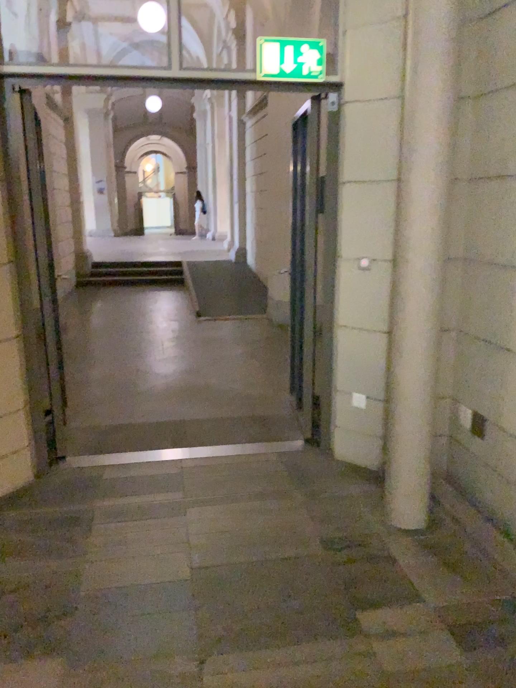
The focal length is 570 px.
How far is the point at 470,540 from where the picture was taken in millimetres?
2650

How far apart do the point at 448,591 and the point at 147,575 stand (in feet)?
4.06

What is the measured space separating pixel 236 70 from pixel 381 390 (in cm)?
188

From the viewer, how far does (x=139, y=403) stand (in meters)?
4.42

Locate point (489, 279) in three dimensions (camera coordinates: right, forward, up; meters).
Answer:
(1.15, 2.83, 0.28)

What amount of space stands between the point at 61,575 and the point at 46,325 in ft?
4.51

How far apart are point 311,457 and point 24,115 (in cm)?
252

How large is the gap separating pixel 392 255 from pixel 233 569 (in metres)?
1.54

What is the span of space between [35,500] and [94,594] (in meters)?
0.89

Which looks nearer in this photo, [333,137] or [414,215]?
[414,215]

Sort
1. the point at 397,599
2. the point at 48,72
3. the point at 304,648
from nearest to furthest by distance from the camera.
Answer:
the point at 304,648, the point at 397,599, the point at 48,72

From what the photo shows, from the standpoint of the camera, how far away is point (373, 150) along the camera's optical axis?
3018mm

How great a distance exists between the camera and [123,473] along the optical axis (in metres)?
3.30

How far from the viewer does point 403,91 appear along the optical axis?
2432 mm

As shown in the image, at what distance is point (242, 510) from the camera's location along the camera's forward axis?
9.52 ft

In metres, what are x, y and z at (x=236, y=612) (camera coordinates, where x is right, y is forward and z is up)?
(-0.08, 2.19, -1.06)

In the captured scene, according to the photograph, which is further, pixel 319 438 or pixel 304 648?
pixel 319 438

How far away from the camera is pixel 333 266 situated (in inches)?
132

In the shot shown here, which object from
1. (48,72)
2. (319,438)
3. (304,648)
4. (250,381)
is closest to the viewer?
(304,648)

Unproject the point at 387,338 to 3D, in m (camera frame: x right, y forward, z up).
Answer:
(0.62, 2.72, -0.01)

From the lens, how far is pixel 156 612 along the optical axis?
219 centimetres

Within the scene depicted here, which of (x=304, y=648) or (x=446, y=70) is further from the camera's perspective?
(x=446, y=70)

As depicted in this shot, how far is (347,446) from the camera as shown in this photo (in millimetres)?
3457
